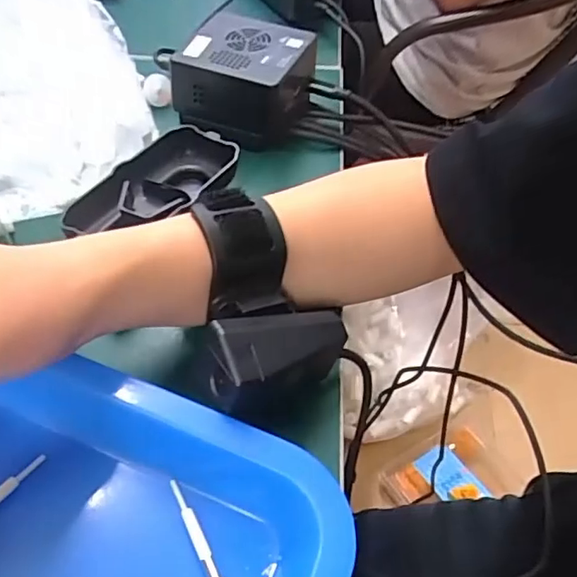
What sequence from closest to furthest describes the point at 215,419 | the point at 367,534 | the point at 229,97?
the point at 215,419
the point at 229,97
the point at 367,534

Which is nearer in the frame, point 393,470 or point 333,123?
point 333,123

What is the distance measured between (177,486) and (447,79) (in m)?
0.931

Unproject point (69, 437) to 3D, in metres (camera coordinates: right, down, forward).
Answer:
(-0.096, 0.065, 0.228)

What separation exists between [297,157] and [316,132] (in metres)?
0.024

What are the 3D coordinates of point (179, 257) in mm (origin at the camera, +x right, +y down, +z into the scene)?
(-45, -11, 223)

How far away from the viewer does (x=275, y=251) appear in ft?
0.797

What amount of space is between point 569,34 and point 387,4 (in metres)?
0.318

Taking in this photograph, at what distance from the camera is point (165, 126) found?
0.401 meters

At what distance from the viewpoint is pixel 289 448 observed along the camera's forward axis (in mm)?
215

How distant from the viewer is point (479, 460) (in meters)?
1.028

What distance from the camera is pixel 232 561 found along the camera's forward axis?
210mm

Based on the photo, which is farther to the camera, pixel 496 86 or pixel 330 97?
pixel 496 86

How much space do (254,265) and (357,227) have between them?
0.208 feet

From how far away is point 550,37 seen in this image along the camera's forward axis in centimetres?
97.8

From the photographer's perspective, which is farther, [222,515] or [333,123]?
[333,123]

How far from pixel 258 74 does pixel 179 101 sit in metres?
0.060

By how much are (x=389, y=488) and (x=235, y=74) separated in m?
0.797

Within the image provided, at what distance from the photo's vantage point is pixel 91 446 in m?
0.229

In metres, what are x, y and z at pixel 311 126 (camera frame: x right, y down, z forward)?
(0.013, -0.107, 0.399)

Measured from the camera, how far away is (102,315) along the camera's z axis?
204 millimetres

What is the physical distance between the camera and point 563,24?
38.05 inches

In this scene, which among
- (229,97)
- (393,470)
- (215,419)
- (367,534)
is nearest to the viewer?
(215,419)
